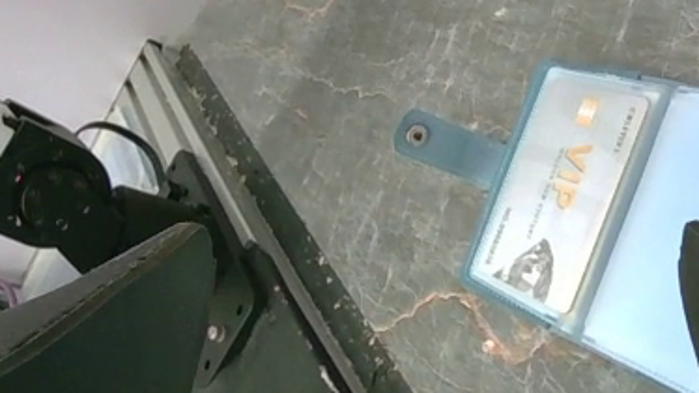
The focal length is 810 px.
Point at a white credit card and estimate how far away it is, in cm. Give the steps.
Location: (574, 146)
Edges: (516, 295), (602, 76)
Size in pixels = √((602 - 516)² + (295 - 76)²) = 235 px
True size ≈ 9.3 cm
Depth = focal length × true size / size in pixels = 810 × 9.3 / 235 = 32.1 cm
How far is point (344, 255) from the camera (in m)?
0.43
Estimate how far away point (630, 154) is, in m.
0.30
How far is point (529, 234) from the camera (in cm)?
32.1
